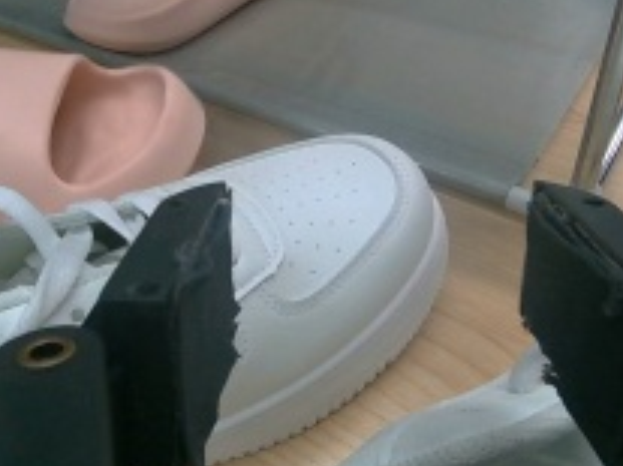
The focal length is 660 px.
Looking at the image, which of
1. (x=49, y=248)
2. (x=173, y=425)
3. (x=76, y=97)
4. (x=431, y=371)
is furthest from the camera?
(x=76, y=97)

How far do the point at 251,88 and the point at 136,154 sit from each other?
0.11 metres

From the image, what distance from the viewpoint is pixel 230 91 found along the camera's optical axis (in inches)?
14.75

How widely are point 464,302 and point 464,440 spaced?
154mm

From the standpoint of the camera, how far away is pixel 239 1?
1.415 ft

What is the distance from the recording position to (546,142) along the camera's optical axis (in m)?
0.32

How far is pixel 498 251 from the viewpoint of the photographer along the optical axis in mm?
280

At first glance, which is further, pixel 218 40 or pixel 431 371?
pixel 218 40

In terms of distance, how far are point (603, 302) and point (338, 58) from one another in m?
0.33

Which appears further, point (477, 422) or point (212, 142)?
point (212, 142)

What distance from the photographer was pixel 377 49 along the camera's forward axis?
0.39 meters

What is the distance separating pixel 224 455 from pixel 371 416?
53 mm

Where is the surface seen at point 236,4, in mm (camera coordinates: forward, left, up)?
(430, 50, 153)

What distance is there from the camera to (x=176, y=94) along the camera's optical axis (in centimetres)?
30.1

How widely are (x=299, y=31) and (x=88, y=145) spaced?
174 mm

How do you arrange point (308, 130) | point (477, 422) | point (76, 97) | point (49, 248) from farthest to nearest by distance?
point (308, 130) > point (76, 97) > point (49, 248) > point (477, 422)

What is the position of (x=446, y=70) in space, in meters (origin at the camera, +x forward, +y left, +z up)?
(0.369, -0.078, 0.093)

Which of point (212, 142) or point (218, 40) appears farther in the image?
point (218, 40)

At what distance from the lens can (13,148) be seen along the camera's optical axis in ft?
0.87

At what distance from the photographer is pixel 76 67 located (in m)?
0.30

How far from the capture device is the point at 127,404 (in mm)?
75

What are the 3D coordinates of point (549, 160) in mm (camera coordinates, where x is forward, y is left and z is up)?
(312, -115, 35)

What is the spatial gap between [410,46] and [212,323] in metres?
0.34
